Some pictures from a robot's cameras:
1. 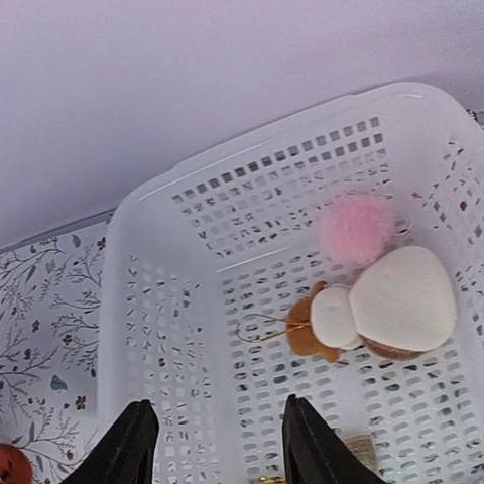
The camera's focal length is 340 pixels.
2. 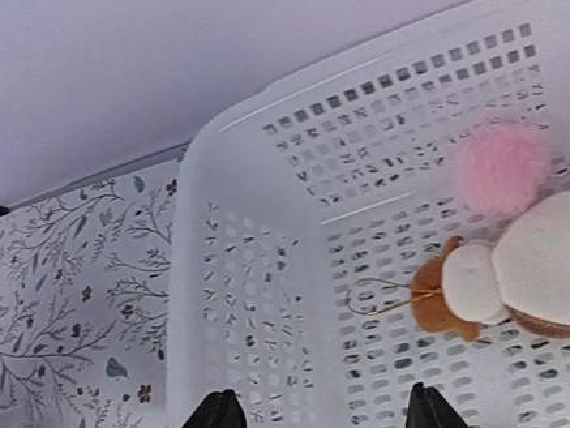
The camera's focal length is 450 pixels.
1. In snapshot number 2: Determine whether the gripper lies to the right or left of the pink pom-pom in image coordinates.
Left.
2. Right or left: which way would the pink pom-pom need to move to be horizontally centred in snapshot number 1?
Left.
